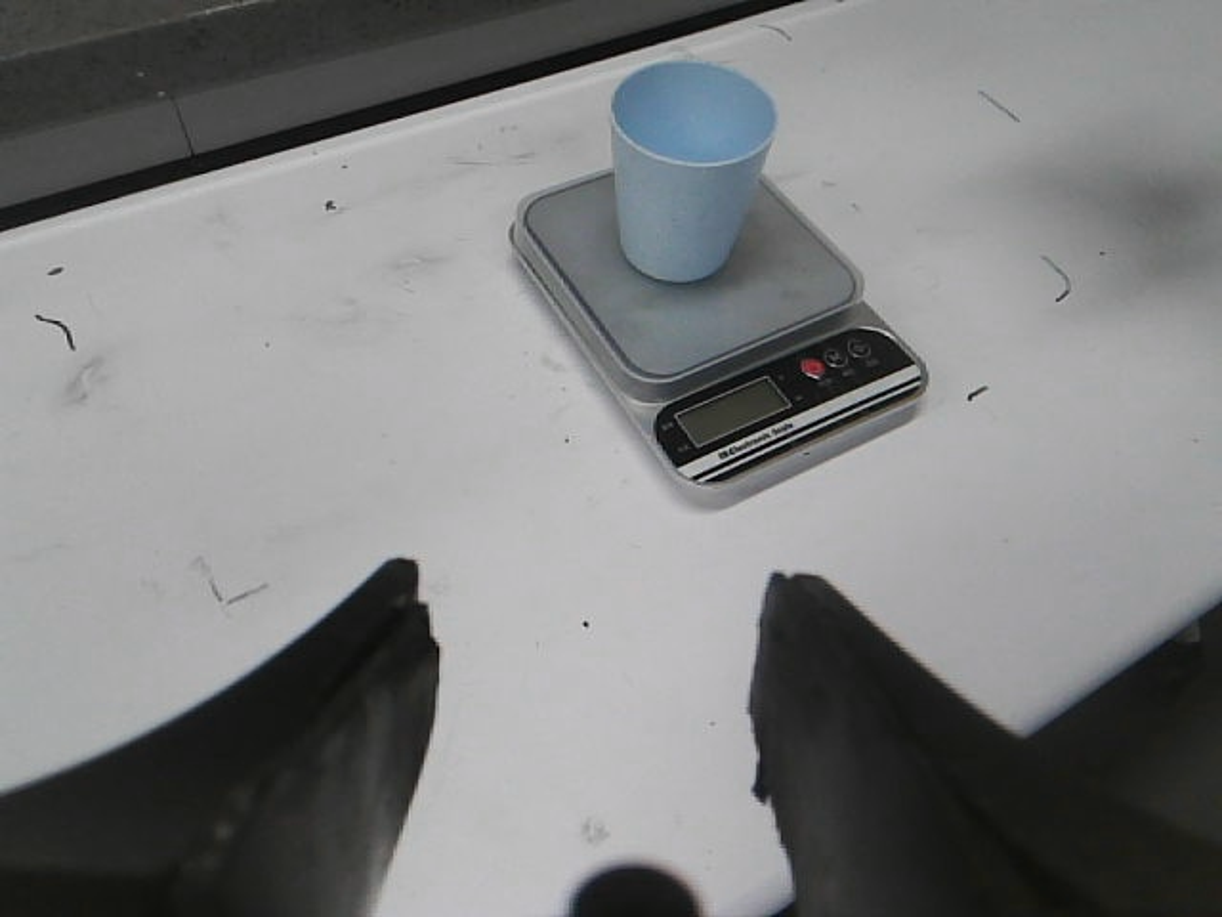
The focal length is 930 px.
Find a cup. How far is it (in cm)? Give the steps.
Pixel: (694, 125)
Opposite edges: (694, 62), (694, 279)
Size in the image = 279 - 62 = 217 px
True size ~ 10.0 cm
Distance from the camera = focal length * true size / size in the image = 930 * 10.0 / 217 = 42.9 cm
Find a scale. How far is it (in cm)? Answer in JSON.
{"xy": [753, 371], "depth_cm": 45.6}
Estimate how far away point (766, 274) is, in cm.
47.7
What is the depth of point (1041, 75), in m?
0.67
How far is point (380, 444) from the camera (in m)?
0.45
